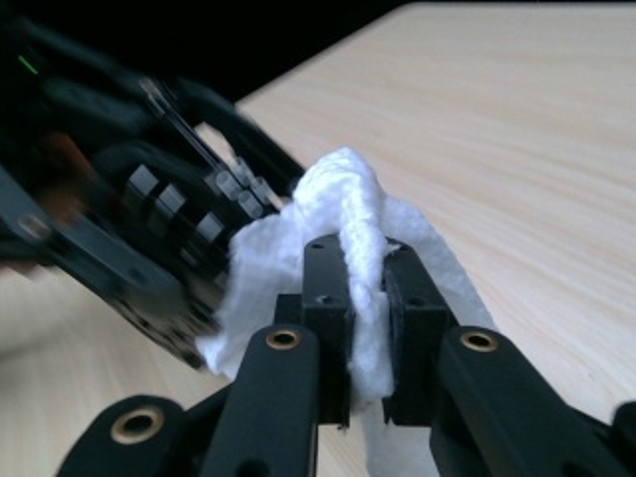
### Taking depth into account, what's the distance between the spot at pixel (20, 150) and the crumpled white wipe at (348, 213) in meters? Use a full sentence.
As the crow flies, the spot at pixel (20, 150) to the crumpled white wipe at (348, 213) is 0.133 metres.

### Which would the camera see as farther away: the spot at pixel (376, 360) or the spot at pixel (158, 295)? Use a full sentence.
Of the spot at pixel (376, 360) and the spot at pixel (158, 295), the one farther from the camera is the spot at pixel (158, 295).

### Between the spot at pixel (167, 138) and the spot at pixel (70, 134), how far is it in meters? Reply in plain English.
Straight-line distance, the spot at pixel (70, 134) to the spot at pixel (167, 138): 0.040 metres.

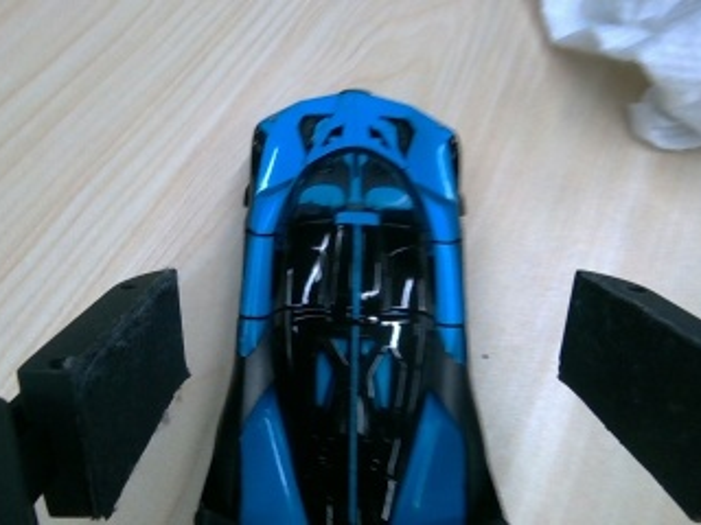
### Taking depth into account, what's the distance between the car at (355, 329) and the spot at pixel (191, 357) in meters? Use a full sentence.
As the crow flies, the car at (355, 329) to the spot at pixel (191, 357) is 0.059 metres.

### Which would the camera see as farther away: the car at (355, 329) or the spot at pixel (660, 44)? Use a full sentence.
Of the car at (355, 329) and the spot at pixel (660, 44), the one farther from the camera is the spot at pixel (660, 44).

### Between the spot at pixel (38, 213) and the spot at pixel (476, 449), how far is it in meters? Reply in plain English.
Straight-line distance, the spot at pixel (476, 449) to the spot at pixel (38, 213): 0.161 metres.

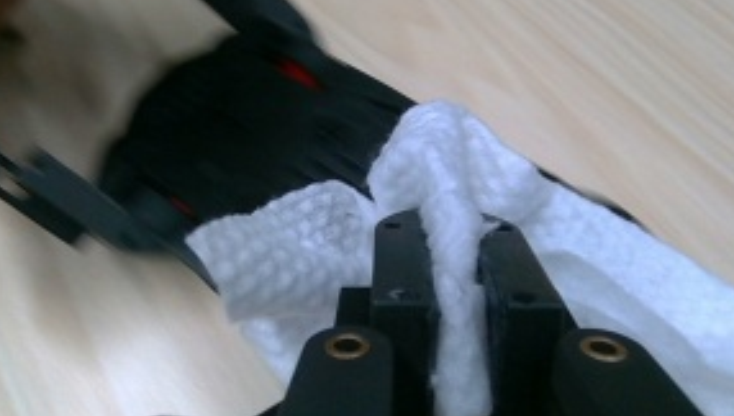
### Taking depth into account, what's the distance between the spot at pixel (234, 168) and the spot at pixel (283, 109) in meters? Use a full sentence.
As the crow flies, the spot at pixel (234, 168) to the spot at pixel (283, 109) is 0.021 metres.

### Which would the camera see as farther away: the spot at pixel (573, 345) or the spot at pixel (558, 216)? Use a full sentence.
Of the spot at pixel (573, 345) and the spot at pixel (558, 216), the one farther from the camera is the spot at pixel (558, 216).

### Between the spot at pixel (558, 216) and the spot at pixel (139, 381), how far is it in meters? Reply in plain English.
Straight-line distance, the spot at pixel (139, 381) to the spot at pixel (558, 216): 0.110 metres.

